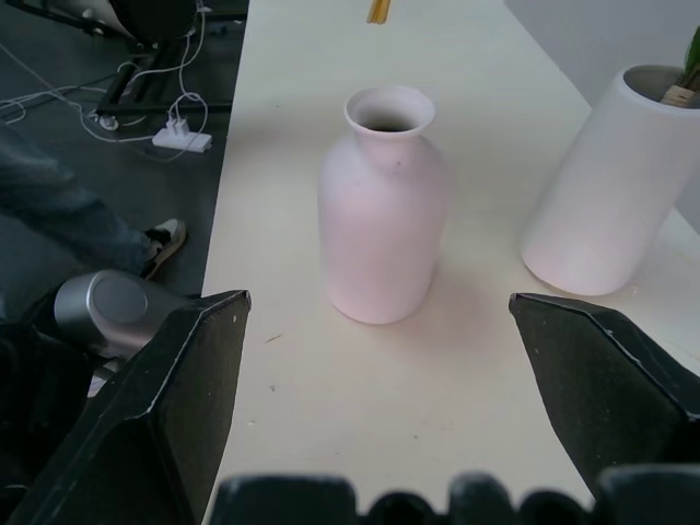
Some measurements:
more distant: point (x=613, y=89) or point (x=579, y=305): Point (x=613, y=89).
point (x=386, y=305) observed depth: 27.3 centimeters.
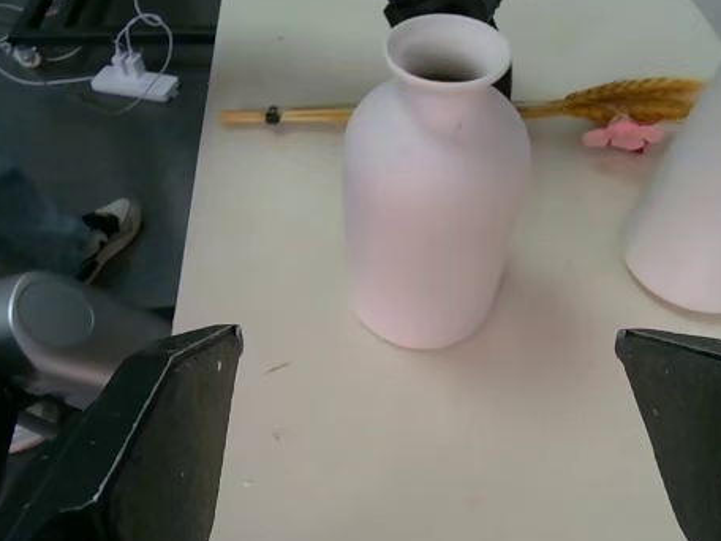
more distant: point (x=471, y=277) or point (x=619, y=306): Point (x=619, y=306).
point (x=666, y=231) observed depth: 29.6 centimeters.
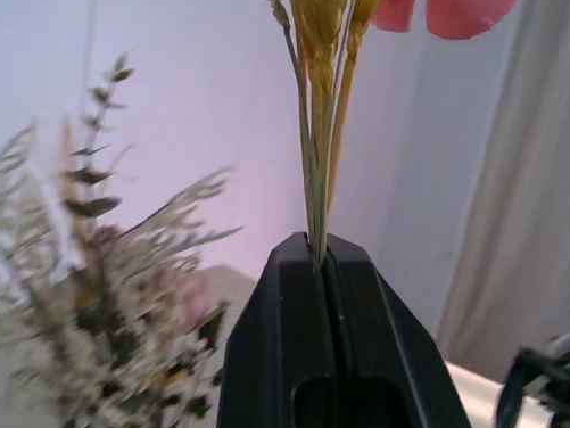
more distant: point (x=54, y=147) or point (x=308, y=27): Point (x=54, y=147).
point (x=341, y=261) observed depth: 7.8 centimeters.
